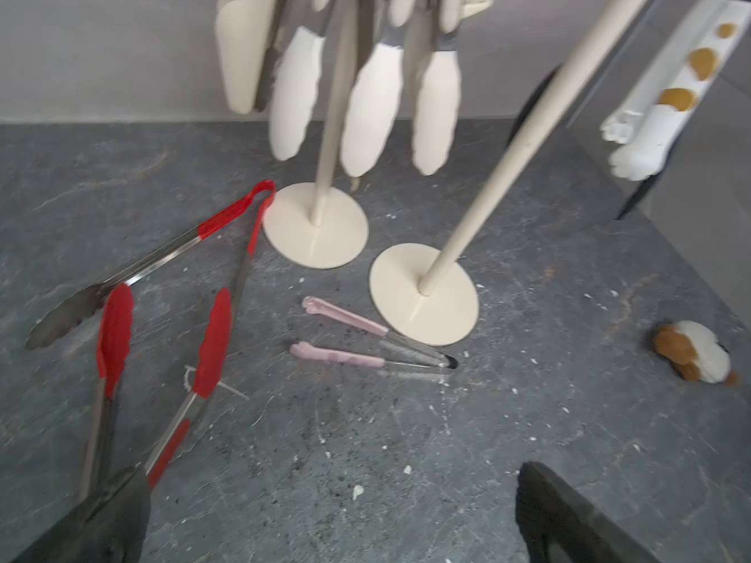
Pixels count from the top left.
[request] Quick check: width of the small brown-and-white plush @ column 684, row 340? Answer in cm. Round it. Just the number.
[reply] 6
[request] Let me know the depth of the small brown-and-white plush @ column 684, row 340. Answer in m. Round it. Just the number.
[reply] 0.47
